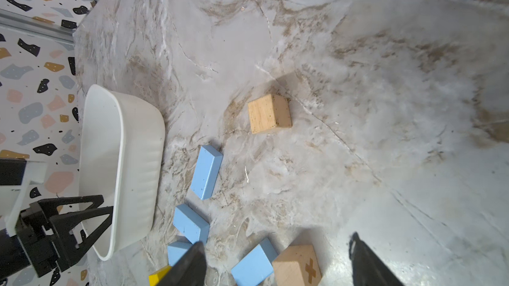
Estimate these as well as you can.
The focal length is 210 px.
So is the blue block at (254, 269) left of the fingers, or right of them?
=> Left.
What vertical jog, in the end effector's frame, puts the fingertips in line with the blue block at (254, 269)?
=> Down: 13.0 centimeters.
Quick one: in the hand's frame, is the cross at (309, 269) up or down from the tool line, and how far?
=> Down: 9.2 centimeters.
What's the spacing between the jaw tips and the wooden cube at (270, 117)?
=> 11.3 centimeters.
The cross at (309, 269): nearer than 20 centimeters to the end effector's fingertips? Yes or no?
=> Yes.
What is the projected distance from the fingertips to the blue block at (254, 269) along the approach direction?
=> 7.4 centimeters.
